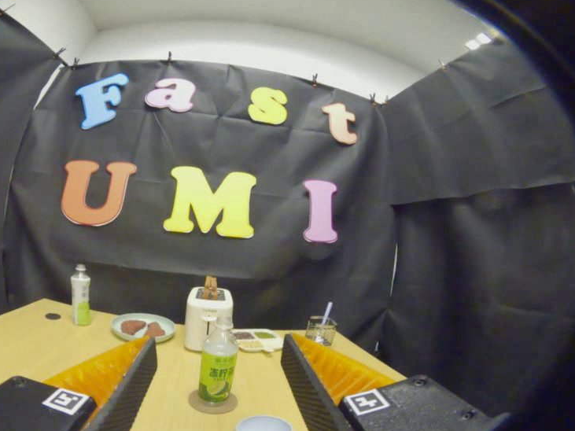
How far off is the small tray at [256, 340] from whoever took this picture? No need to be exact. -> Depth: 655 mm.
Please give distance of pixel [119, 244] from the small tray at [256, 340]. No need to be exact. -> Close to 613 mm.
How much more remote from the camera is pixel [64, 235] than the round brown coaster at [212, 408]? No need to be exact. -> Around 367 mm, I think.
Ranking pixel [399, 333] and the straw at [329, 308] by distance from the camera, which comes out farther? -> My answer is pixel [399, 333].
Which is farther from the spot the photo was taken from, pixel [73, 269] or pixel [401, 112]? -> Pixel [401, 112] is the more distant one.
distance camera pixel [261, 58]
No need to be exact. -> Somewhere near 1168 mm.
is the camera less than 300 mm away from pixel [42, 304]
Write 1 for yes and 0 for no. -> 0
